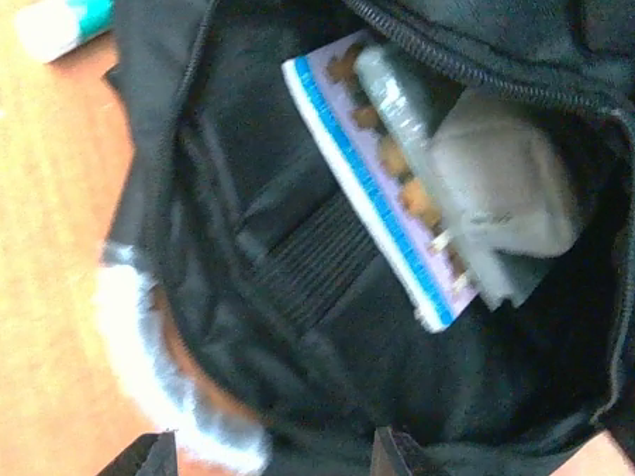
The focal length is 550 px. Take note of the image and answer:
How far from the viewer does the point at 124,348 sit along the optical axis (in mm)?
195

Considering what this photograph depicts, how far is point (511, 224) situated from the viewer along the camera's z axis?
0.901 ft

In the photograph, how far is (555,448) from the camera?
248mm

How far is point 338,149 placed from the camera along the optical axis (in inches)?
10.92

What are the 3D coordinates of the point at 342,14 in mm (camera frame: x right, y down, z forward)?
(13, -117, 298)

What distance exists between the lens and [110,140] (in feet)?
0.736

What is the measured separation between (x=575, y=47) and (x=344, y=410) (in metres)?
0.167

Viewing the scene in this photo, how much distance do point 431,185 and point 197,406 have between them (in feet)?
0.527

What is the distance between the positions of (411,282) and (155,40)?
16.6cm

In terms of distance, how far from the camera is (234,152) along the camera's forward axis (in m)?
0.246

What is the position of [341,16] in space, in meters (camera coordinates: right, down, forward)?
(0.012, -0.116, 0.297)

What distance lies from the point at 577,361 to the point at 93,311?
0.232 m

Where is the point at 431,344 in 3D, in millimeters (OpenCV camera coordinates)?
(58, 54, 285)

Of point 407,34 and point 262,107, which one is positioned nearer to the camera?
point 407,34

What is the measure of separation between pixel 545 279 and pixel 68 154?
0.803ft

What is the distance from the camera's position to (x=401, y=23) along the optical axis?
15.8 cm

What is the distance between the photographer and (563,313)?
0.296m

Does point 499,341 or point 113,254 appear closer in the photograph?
point 113,254

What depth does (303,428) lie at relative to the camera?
0.218 meters

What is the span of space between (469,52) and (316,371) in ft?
0.481
